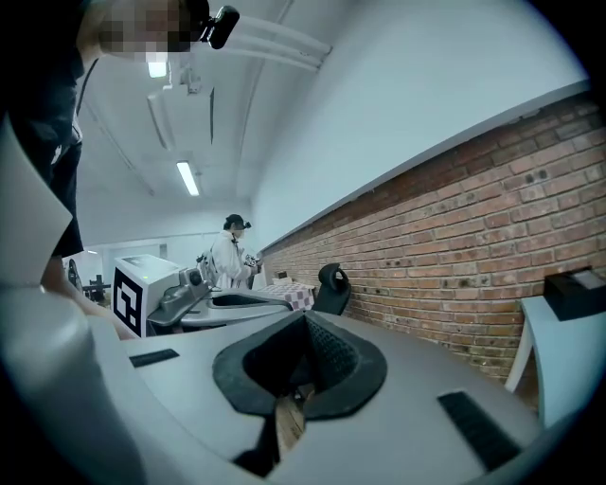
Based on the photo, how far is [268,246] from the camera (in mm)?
2863

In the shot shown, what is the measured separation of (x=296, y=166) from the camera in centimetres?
142.7

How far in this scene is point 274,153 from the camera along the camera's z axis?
202.7 centimetres

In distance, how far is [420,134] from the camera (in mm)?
425

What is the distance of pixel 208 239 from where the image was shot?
139.22 inches

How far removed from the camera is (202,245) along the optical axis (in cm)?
343.2

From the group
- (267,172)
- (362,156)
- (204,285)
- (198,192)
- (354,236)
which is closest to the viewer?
(204,285)

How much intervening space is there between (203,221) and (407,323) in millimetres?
4615

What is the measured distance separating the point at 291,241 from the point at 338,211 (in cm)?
105.5

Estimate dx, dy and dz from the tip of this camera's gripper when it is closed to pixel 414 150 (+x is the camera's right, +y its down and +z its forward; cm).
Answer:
(48.3, -44.6, 36.4)

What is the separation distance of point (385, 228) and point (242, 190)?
3.896 metres

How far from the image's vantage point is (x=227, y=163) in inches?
99.84

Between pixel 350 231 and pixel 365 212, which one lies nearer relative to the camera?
pixel 365 212

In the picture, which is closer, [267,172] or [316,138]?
[316,138]

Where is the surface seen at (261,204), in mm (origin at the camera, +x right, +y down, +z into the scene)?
(-902, -760, 2880)

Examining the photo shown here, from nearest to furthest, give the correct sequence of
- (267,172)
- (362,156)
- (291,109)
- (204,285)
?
(204,285) < (362,156) < (291,109) < (267,172)

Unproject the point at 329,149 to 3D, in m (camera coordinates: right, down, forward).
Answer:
(0.186, -0.676, 0.948)

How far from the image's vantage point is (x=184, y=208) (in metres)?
3.291

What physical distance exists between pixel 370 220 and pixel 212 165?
3.135 meters

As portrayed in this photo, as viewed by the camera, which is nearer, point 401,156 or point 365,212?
point 401,156

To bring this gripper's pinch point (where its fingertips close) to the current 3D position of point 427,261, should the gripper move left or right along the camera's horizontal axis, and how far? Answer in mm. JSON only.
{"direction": "right", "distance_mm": 624}

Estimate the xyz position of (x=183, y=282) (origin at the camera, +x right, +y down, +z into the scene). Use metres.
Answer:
(-0.140, 0.049, 0.132)

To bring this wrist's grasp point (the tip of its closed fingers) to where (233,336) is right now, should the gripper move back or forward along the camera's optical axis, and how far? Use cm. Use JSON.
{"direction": "back", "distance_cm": 4.5}

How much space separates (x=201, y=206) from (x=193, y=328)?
15.109 feet

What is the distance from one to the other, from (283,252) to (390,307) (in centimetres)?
185.7

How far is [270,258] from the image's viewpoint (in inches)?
124.41

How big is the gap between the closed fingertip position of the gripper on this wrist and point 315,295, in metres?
1.559
